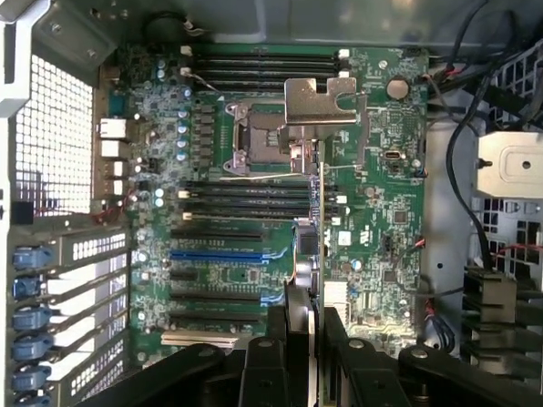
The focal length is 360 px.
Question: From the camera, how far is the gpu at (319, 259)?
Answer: approx. 14.2 cm

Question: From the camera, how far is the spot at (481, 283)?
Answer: approx. 26.9 cm

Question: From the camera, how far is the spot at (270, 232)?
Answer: approx. 34.8 cm

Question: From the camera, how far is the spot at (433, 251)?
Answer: approx. 35.5 cm

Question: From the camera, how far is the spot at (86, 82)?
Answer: approx. 30.6 cm

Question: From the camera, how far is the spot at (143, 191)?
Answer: approx. 35.4 cm

